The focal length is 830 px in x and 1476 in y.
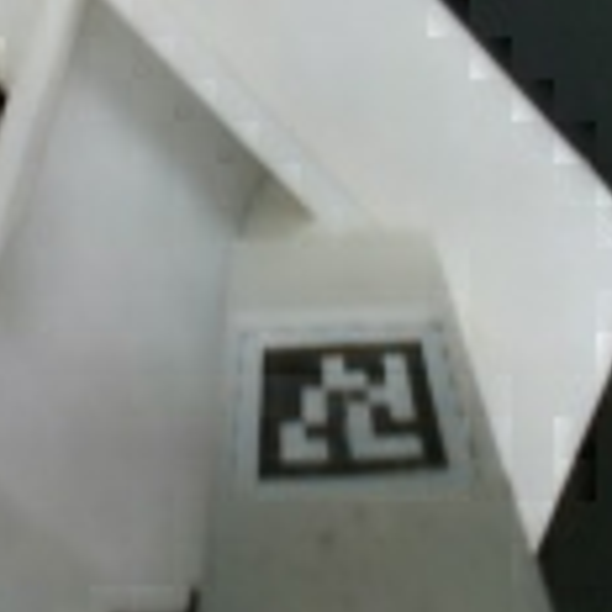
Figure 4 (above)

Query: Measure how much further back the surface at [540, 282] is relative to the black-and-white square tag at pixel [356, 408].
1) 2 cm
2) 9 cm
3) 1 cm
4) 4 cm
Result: 4
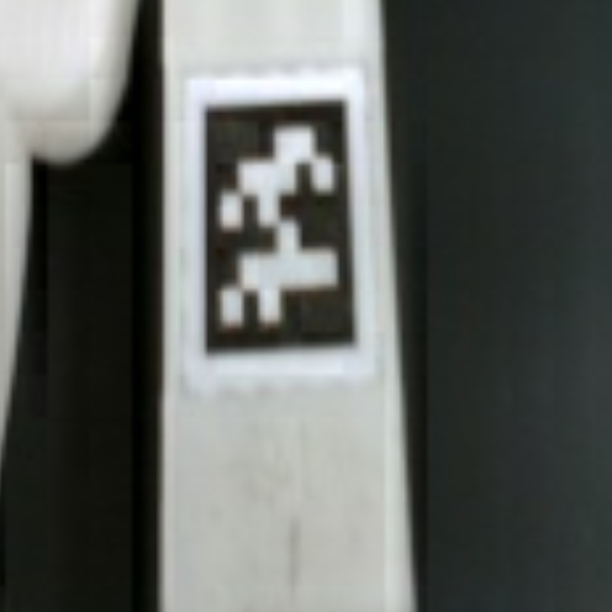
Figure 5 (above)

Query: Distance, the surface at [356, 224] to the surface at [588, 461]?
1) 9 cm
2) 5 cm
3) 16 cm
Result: 2
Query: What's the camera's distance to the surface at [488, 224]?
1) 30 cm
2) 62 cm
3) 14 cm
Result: 3
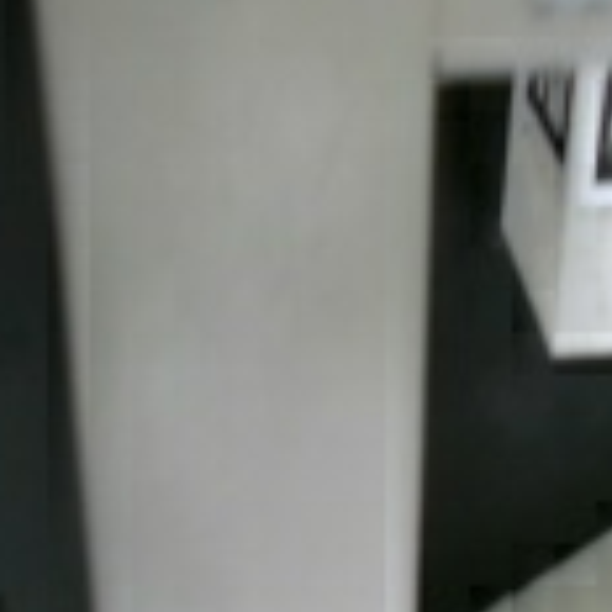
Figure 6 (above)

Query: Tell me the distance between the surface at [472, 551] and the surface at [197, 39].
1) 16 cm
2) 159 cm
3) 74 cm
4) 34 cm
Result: 1
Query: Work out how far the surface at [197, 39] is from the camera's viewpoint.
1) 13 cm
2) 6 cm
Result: 2
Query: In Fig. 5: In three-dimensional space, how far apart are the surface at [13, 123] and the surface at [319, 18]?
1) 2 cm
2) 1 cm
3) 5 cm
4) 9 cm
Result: 3
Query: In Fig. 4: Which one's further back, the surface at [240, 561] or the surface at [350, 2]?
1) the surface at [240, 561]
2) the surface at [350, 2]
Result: 2
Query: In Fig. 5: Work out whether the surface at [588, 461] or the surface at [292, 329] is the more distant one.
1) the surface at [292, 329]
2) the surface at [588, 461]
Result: 2
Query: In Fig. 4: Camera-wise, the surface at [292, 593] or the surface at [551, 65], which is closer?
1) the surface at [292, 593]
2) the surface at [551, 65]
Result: 1
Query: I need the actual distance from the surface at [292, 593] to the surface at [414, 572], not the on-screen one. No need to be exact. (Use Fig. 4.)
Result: 1 cm
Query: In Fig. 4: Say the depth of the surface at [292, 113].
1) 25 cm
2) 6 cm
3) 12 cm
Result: 3
